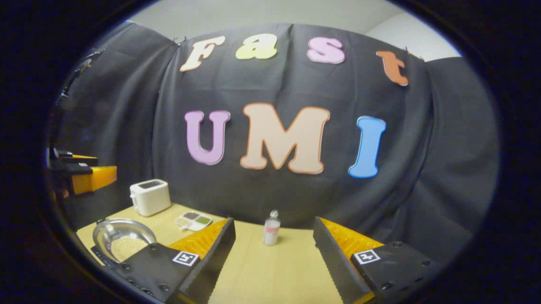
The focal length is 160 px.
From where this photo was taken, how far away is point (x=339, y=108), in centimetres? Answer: 57.7 centimetres, roughly.
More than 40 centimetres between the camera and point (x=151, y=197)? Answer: Yes
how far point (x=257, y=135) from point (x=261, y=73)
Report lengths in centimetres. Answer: 33.2 centimetres or so.
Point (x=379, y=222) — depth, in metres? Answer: Close to 0.584 metres.
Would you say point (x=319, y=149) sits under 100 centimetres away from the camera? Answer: Yes
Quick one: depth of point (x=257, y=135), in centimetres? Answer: 64.7 centimetres.
